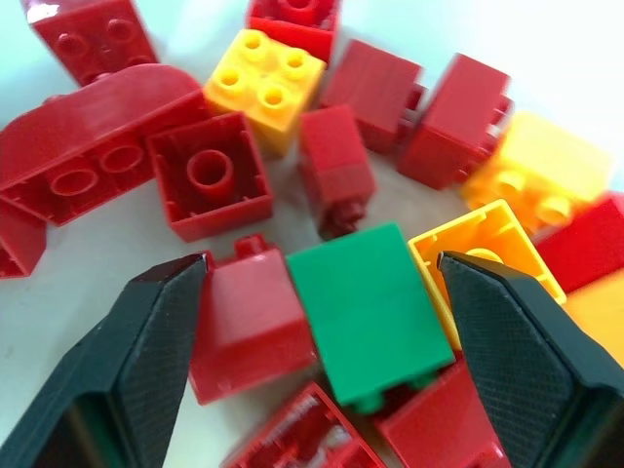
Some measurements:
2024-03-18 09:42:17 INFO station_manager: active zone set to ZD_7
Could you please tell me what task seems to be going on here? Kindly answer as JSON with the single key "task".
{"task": "picking up a toy building block from a pile"}
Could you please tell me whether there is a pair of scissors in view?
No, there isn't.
Let me know the depth of the green block seen at x=372, y=310. Use centimeters. Roughly is fine.
10cm
need distance the spot at x=346, y=396 to the green block seen at x=372, y=310
Use centimeters. Roughly is fine.
2cm
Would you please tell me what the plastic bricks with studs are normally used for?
Building toy models
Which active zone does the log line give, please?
ZD_7
Which one is closer to the lens, the spot at x=464, y=257 or the spot at x=436, y=153, in this image?
the spot at x=464, y=257
What's the distance to the spot at x=319, y=283 from the camera position (centimeters)? Roughly is fine.
10cm
